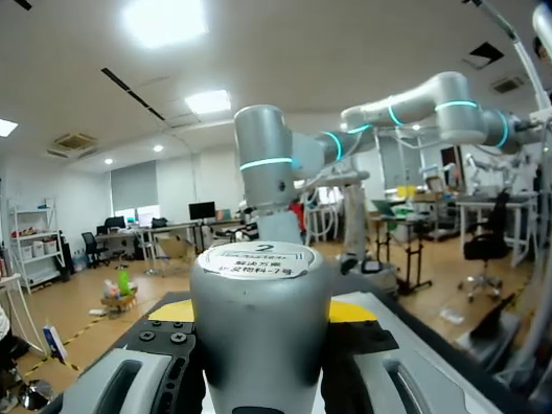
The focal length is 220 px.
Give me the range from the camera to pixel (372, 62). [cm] 220.7 cm
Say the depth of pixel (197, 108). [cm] 299.0 cm
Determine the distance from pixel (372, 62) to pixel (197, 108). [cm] 260.4 cm
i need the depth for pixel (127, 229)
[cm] 441.5 cm
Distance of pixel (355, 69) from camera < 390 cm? yes
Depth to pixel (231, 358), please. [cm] 6.2 cm
